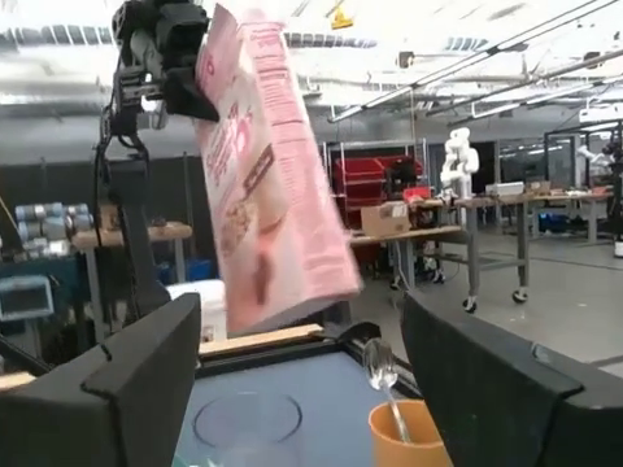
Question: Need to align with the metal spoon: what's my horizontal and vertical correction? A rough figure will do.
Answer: right by 4in and down by 8in

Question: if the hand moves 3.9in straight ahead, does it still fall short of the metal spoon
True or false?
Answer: true

